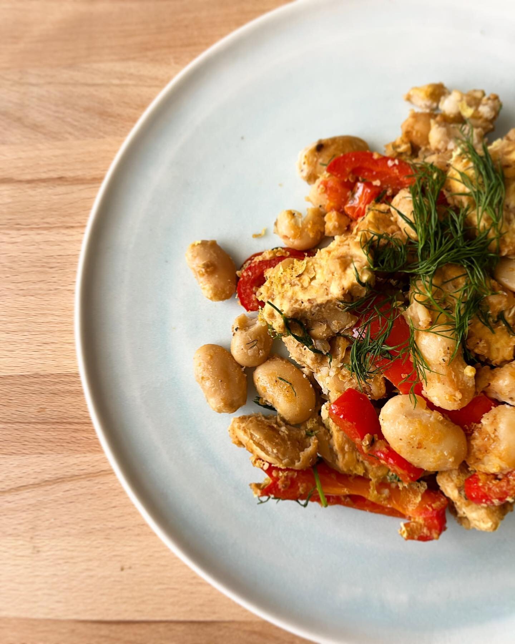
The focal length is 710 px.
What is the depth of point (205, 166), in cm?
31.1
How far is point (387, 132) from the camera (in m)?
0.305
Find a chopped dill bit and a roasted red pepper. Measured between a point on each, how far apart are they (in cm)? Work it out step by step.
Chopped dill bit: pixel (297, 336), depth ≈ 27.0 cm
Roasted red pepper: pixel (362, 498), depth ≈ 28.4 cm
Gap in the image plane ≈ 7.1 cm
Depth gap = 28.4 − 27.0 = 1.4 cm
Distance = √(gap in the image plane² + depth gap²) = √(7.1² + 1.4²) = 7.2 cm
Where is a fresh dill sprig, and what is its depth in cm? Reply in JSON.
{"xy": [444, 250], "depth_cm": 25.2}
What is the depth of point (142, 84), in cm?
32.4
